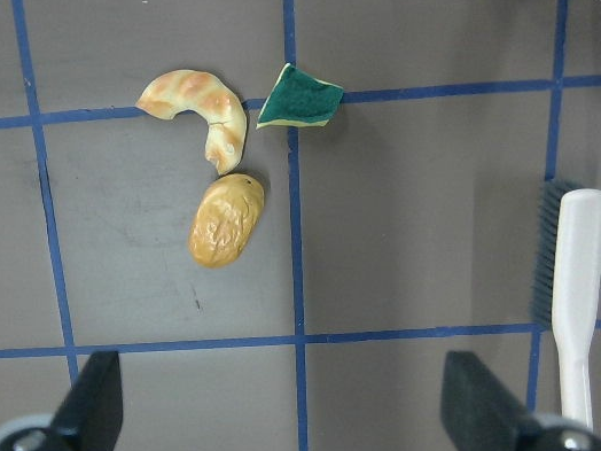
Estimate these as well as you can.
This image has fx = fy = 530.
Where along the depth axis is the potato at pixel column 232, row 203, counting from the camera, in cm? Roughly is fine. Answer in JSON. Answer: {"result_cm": 46}
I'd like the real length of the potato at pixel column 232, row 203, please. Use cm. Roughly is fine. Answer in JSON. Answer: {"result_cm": 9}
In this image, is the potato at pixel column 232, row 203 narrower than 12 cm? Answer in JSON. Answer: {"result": true}
